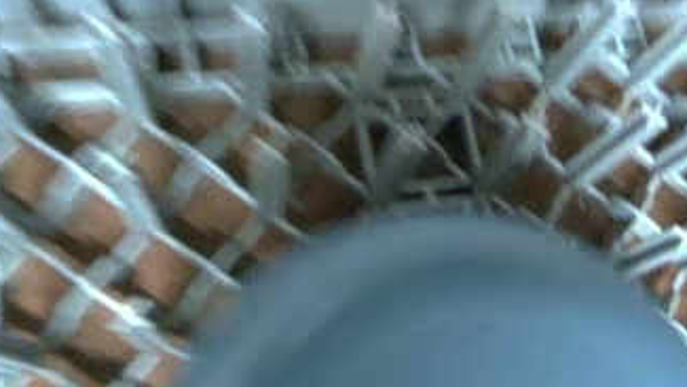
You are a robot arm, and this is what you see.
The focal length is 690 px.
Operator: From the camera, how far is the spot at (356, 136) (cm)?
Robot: Estimated at 34.8 centimeters.
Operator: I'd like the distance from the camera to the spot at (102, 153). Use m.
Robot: I'd estimate 0.334 meters.
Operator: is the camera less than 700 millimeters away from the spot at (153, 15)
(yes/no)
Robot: Yes.
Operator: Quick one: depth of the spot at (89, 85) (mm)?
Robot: About 344 millimeters.
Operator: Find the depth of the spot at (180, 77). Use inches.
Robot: 13.8 inches.
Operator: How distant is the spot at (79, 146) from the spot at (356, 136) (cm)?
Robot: 13.1 centimeters or so.
